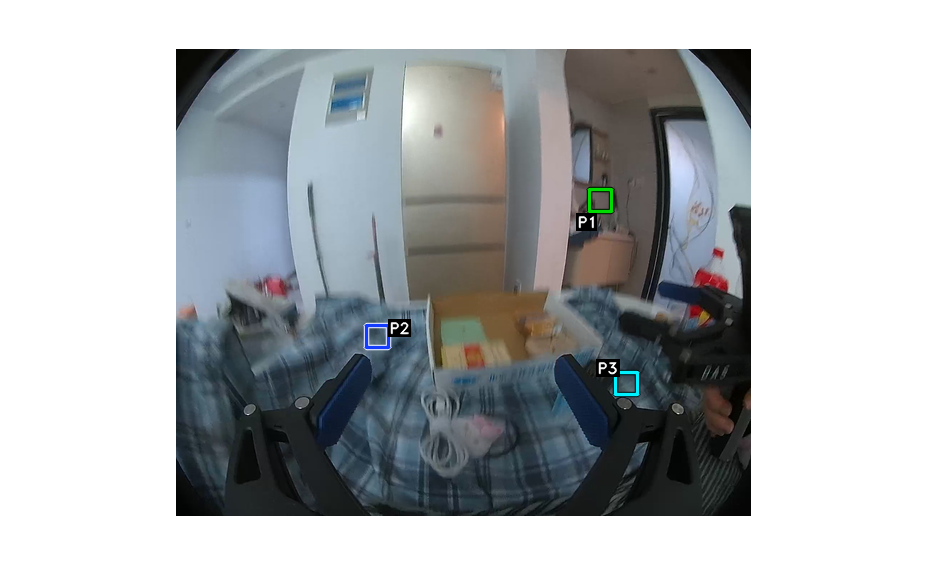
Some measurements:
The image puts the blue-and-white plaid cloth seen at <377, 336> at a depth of 33.5cm.
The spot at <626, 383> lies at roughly 23.1cm from the camera.
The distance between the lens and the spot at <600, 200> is 168.7cm.
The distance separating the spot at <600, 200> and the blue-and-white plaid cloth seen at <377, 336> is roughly 219.8cm.
